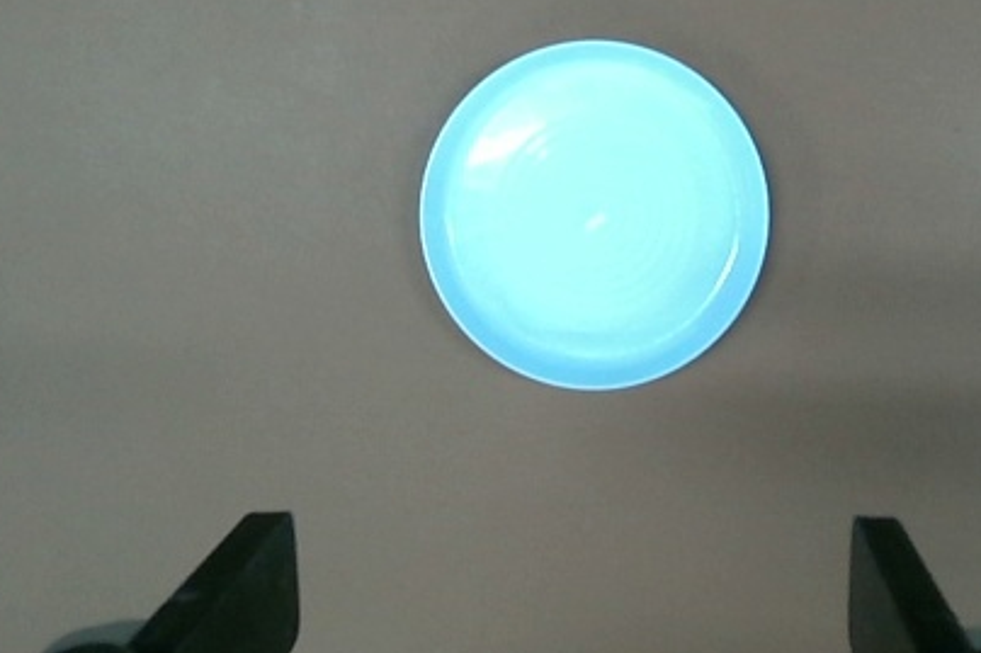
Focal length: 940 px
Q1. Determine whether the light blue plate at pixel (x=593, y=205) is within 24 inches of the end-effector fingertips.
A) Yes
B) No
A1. A) Yes

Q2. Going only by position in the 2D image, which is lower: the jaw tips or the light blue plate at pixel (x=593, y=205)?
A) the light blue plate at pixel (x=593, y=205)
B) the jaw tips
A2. B) the jaw tips

